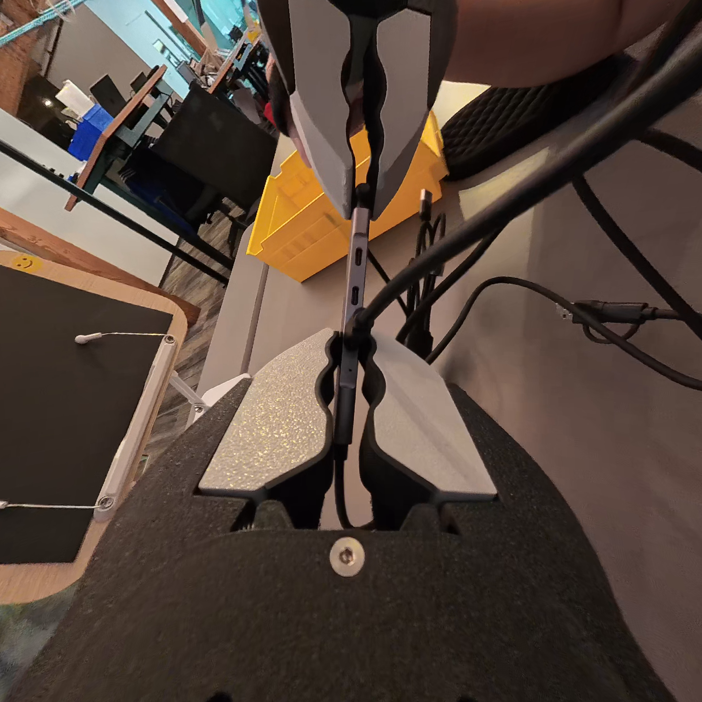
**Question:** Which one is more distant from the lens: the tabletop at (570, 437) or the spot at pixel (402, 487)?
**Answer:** The tabletop at (570, 437)

